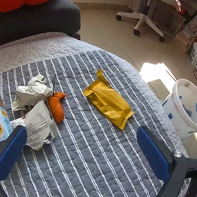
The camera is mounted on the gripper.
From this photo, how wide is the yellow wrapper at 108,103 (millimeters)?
Something like 59 mm.
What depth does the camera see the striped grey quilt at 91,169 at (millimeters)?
The camera is 214 mm from the striped grey quilt at 91,169.
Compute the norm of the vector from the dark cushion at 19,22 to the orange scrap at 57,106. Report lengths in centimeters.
The distance is about 33.3 cm.
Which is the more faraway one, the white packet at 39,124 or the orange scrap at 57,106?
The orange scrap is further away.
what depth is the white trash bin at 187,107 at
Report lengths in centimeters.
Somewhere near 37.7 cm.
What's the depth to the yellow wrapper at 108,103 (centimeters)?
That's 28.8 cm.
